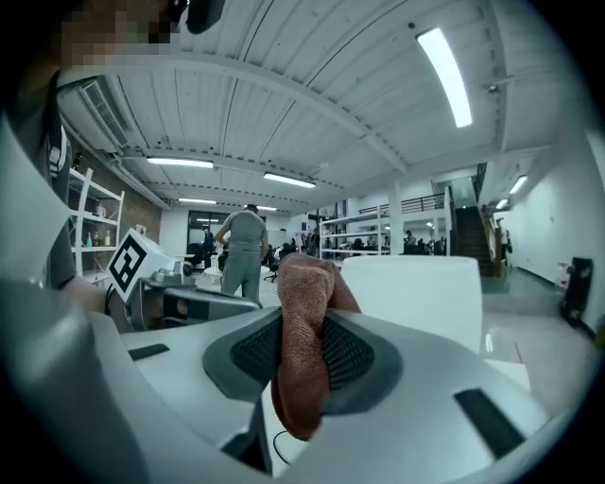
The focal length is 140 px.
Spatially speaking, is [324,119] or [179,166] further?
[179,166]

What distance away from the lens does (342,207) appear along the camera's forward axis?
6272 mm

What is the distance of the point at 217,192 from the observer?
391.9cm

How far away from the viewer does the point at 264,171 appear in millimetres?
2849

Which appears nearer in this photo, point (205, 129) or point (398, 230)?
point (205, 129)

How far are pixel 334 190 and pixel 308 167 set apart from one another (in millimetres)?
1190

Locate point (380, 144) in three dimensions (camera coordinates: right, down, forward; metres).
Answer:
(1.240, -1.549, 1.903)

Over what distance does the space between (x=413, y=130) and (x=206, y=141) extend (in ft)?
11.048

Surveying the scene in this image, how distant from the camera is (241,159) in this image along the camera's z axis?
8.398 feet

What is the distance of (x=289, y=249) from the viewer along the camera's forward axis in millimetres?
3191

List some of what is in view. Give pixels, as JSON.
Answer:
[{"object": "reddish-brown cloth", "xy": [302, 340]}]

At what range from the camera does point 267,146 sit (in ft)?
7.331

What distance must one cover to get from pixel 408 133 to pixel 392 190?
1.358 meters

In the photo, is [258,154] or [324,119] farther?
[258,154]

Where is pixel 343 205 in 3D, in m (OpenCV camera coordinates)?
(1.799, -1.539, 6.272)

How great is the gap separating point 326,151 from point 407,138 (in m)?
1.444

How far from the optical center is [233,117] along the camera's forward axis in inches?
59.69

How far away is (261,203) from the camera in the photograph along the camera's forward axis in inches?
182.09
